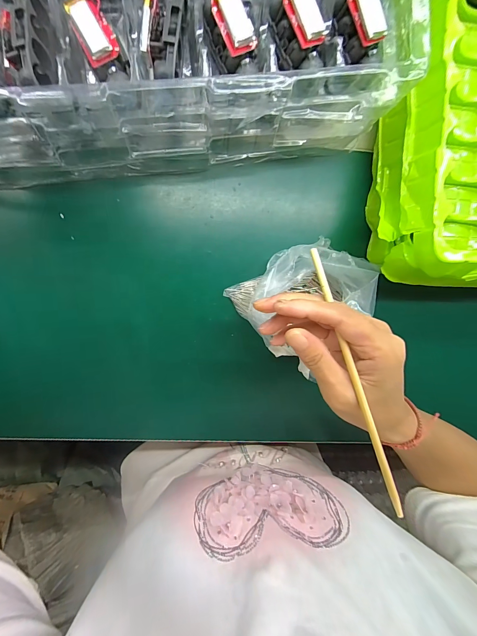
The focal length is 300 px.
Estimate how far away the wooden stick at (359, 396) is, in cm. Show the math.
Opposite edges: (311, 248), (401, 518)
Physical size ≈ 20.0 cm
Apparent size = √((401 − 311)² + (518 − 248)²) = 285 px
Depth = focal length × physical size ÷ apparent size = 300 × 20.0 ÷ 285 = 21.1 cm
